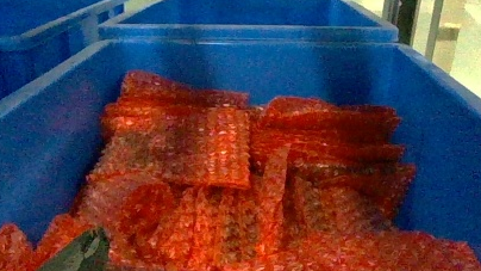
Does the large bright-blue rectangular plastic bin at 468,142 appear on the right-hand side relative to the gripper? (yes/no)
yes
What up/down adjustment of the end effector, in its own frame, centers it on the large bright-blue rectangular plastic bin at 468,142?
down 100 mm
